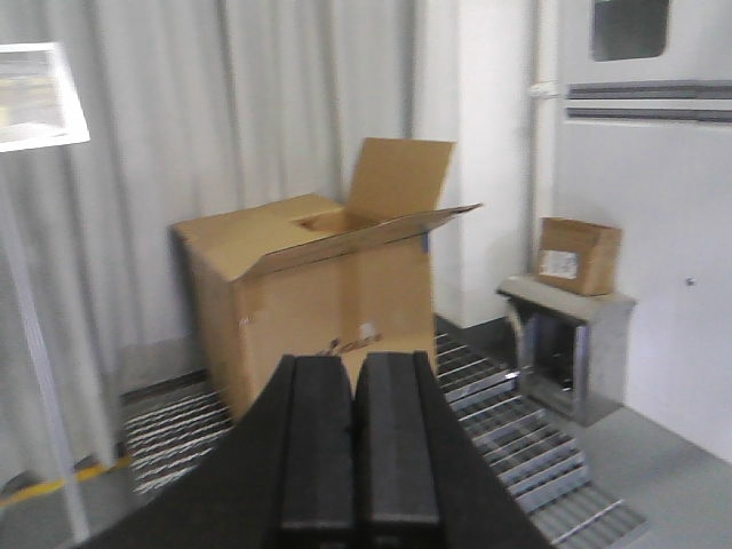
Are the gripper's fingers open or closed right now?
Closed, or very nearly so.
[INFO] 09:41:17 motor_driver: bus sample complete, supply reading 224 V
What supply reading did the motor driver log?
The motor driver logged a supply reading of 224 V.
what is distance of the surface at (462, 384) to the camera
(in m) Digits only.
1.5
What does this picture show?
A dark gripper points into an industrial-looking space with a big open carton on metal rollers, a smaller carton on a metal stand, and pale curtains behind.
How far would I have to move to get from the cardboard box @ (321, 297) to the surface at (108, 36) in a straight line? (in m) Digits only.
0.9
Could you estimate how far the cardboard box @ (321, 297) is from the camera? (in m) Digits only.
1.2
Camera-to-surface at (95, 145) range? (in m) Digits only.
1.5
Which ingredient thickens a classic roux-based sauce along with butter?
Flour
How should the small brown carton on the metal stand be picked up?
Grip it gently by two opposite sides so the cardboard isn't crushed.
